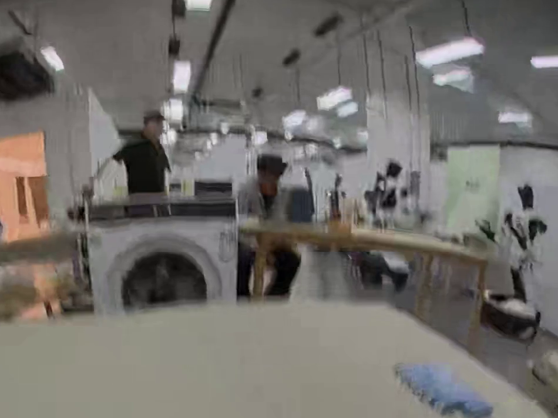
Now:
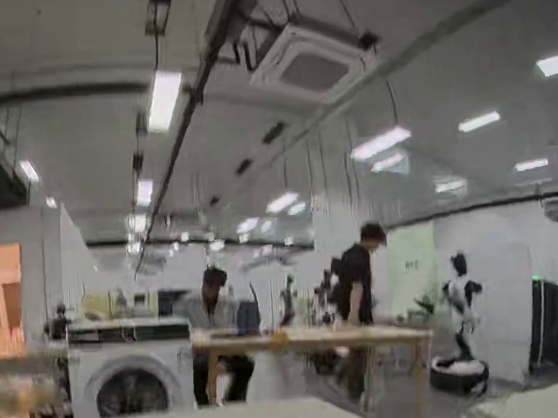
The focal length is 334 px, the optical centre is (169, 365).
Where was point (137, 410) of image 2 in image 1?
[169, 299]
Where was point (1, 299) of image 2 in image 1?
[28, 193]
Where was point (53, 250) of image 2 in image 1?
[80, 138]
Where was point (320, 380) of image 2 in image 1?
[363, 289]
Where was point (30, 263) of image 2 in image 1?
[55, 153]
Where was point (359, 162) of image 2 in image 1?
[421, 69]
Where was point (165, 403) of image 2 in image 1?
[203, 293]
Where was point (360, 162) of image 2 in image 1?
[423, 69]
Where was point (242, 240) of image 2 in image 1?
[286, 136]
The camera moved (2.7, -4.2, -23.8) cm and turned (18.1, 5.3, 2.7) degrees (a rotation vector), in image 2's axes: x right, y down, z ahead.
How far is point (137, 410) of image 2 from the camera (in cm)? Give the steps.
In image 1: (169, 299)
Lens distortion: small
Without the rotation = (169, 299) rotated by (-18.1, -5.3, -2.7) degrees = (137, 406)
Parallax in y = 406 - 410 = -4 px, too small to triangulate
Estimated depth ≈ 163.9 cm
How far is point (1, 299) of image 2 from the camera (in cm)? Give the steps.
In image 1: (28, 193)
Lens distortion: too large to triangulate
Estimated depth ≈ 600.1 cm
